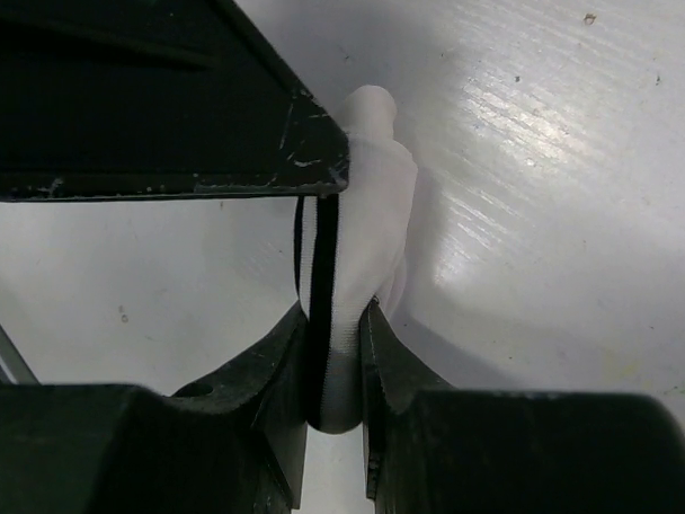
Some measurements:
Operator: Tell me which of the surface at 434,115 and the surface at 233,307 sits nearer to the lens.
Robot: The surface at 434,115 is the nearer one.
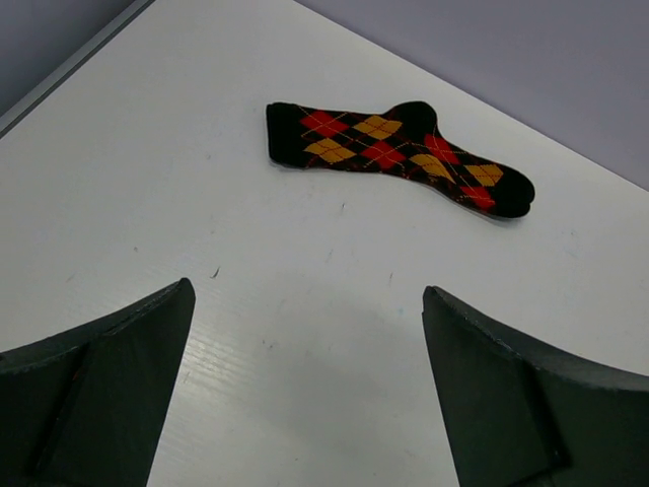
Operator: Tell me which of the surface at 482,259 and the surface at 519,387 sits nearer to the lens.
Robot: The surface at 519,387 is the nearer one.
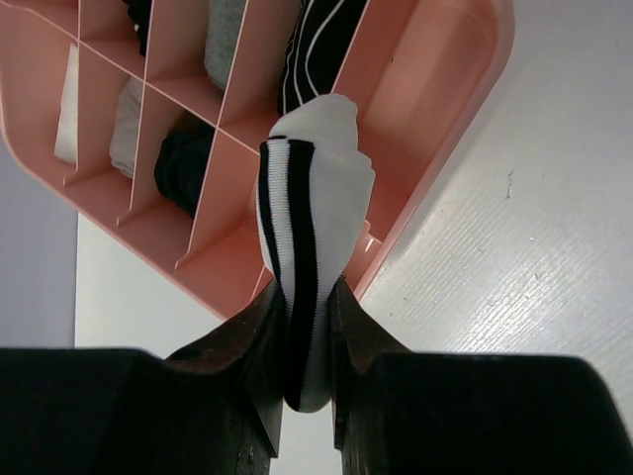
Operator: Tell me which of the surface at 204,340 and the surface at 77,316 sits nearer to the lens.
Robot: The surface at 204,340 is the nearer one.
